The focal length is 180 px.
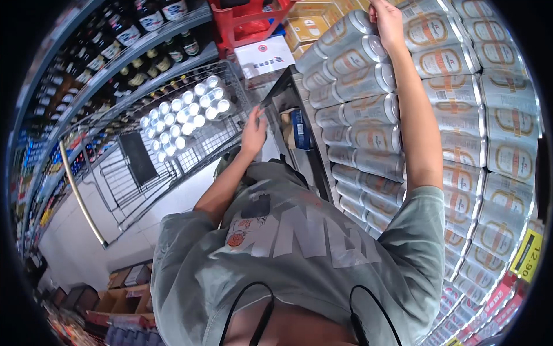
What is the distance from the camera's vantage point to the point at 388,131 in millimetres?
304

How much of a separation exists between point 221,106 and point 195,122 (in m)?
0.138

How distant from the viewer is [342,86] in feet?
1.247

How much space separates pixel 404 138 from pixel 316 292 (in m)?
0.298

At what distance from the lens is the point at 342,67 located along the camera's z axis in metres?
0.336

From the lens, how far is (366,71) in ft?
0.924

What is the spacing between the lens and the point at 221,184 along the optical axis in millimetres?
442

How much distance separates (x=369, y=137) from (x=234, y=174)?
356mm

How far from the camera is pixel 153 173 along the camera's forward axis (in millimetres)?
723

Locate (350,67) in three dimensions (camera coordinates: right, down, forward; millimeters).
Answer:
(161, -232, 314)

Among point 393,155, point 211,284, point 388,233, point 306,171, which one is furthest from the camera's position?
point 306,171

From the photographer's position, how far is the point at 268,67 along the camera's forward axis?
3.162 ft

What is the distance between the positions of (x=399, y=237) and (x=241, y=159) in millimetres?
422

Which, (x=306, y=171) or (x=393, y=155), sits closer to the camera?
(x=393, y=155)

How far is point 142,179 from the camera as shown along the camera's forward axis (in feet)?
2.099

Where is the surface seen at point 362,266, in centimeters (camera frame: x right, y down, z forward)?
(11.0, 11.7, 18.3)

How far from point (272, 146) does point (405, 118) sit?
120.2cm

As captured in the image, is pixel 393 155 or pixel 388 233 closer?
pixel 388 233

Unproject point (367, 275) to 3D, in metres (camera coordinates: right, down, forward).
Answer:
(0.114, 0.127, 0.174)

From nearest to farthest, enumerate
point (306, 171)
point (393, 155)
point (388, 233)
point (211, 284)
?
point (211, 284) → point (388, 233) → point (393, 155) → point (306, 171)

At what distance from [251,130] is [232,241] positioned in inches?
13.11

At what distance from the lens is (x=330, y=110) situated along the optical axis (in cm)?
48.9
